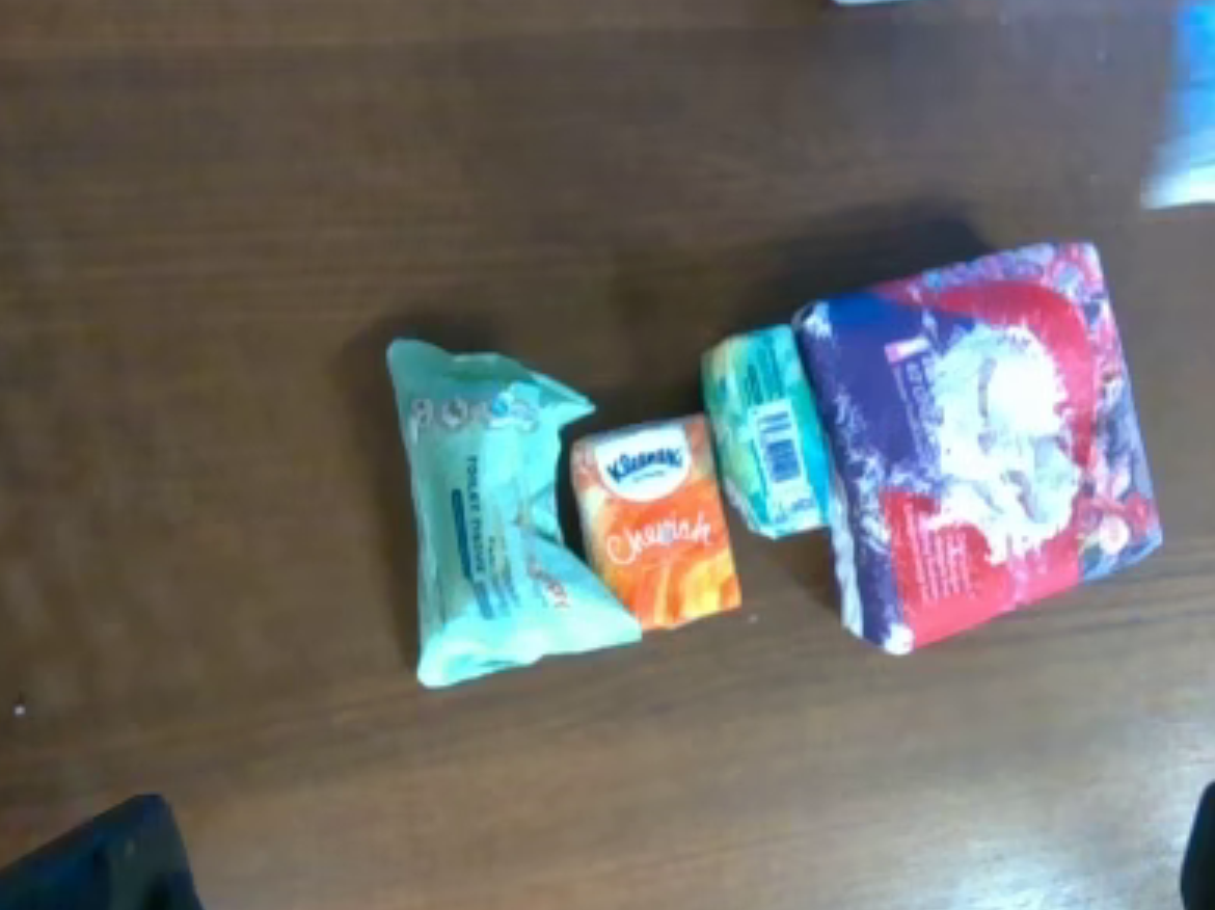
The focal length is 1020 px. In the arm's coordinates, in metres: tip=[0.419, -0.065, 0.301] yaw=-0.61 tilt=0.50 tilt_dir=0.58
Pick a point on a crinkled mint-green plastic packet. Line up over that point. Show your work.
Crinkled mint-green plastic packet: at (515, 599)
Where the gripper would land: (540, 586)
Offset right in the image ≈ -0.008 m
Offset up in the image ≈ -0.004 m
Image right, in the arm's axes = (cos(yaw), sin(yaw)) = (cos(-0.61), sin(-0.61)) = (0.820, -0.573)
Image up, in the arm's axes = (-sin(yaw), cos(yaw)) = (0.573, 0.820)
Move = offset right · image right + offset up · image up = -0.008 · (0.820, -0.573) + (-0.004) · (0.573, 0.820) = (-0.009, 0.001) m
New position = tip + move = (0.419, -0.065) + (-0.009, 0.001) = (0.410, -0.064) m
Length of the move = √((-0.009)² + 0.001²) = 0.009 m
Lined up before moving (within 0.02 m)? 0.009 < 0.02, so yes
